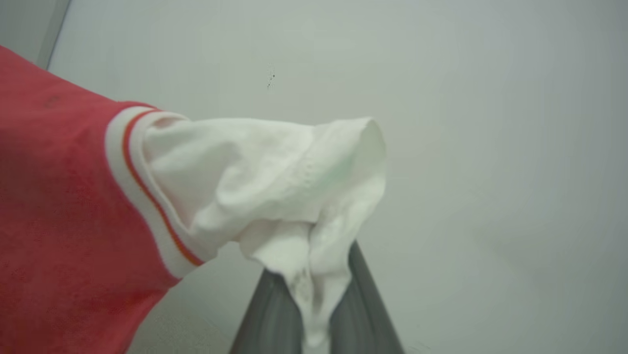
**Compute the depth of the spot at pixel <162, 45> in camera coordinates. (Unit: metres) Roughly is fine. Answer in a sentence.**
The spot at pixel <162, 45> has a depth from the camera of 0.65 metres.

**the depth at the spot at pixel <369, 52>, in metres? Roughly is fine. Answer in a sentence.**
The spot at pixel <369, 52> has a depth from the camera of 0.57 metres.

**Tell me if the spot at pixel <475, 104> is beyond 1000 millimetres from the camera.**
nope

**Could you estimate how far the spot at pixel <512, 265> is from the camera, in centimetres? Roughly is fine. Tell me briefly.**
The spot at pixel <512, 265> sits 54 centimetres from the camera.

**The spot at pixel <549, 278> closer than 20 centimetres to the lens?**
nope

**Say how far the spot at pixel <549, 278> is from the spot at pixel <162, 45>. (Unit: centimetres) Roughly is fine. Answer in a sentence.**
A string stretched from the spot at pixel <549, 278> to the spot at pixel <162, 45> would measure 115 centimetres.

